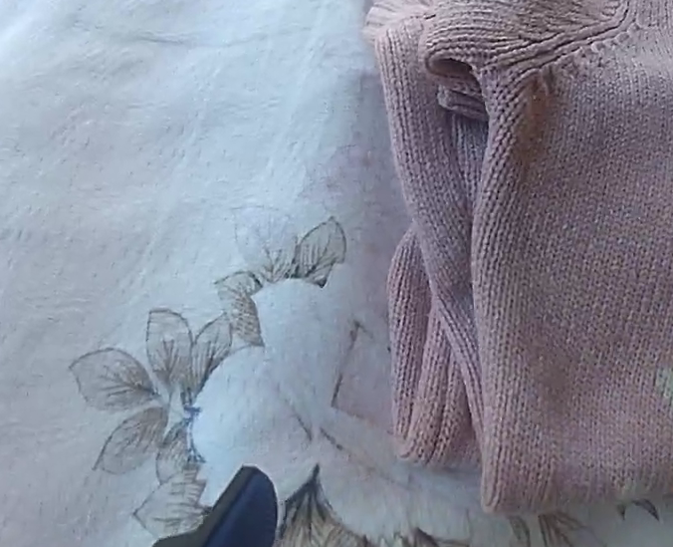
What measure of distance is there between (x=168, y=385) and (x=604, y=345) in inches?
5.74

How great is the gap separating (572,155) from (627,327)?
5.4cm

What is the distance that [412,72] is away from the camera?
185 mm

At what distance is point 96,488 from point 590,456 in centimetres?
16.2

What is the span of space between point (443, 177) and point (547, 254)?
40 mm

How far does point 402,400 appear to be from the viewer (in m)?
0.204

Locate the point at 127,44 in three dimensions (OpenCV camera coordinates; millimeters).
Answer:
(-111, -114, 283)

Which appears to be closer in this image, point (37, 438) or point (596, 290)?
point (596, 290)

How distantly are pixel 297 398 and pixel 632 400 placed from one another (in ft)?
0.359

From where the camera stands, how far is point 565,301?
0.169 metres

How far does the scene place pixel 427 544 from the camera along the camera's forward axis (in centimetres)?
18.3

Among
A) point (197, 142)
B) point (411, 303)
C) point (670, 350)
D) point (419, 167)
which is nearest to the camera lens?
point (670, 350)

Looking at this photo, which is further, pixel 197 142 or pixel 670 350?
pixel 197 142

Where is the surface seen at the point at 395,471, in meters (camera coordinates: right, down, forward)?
(0.018, 0.066, 0.197)

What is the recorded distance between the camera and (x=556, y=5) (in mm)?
175

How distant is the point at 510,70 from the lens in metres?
0.164

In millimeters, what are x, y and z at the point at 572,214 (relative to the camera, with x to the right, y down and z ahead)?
(69, -18, 169)

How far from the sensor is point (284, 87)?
0.877ft

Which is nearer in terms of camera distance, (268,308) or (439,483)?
(439,483)

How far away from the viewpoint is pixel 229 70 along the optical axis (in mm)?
274

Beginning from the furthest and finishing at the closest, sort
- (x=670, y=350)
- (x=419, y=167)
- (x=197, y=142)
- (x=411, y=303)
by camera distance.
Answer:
1. (x=197, y=142)
2. (x=411, y=303)
3. (x=419, y=167)
4. (x=670, y=350)

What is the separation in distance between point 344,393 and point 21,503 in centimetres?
12.5

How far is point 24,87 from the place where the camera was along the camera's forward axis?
26.5cm
